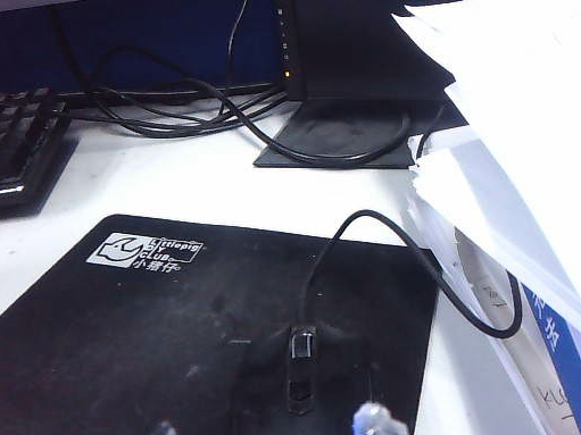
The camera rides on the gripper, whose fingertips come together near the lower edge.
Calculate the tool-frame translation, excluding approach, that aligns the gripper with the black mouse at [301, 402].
right 0.2 cm, then down 9.3 cm
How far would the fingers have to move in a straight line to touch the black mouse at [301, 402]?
12.4 cm
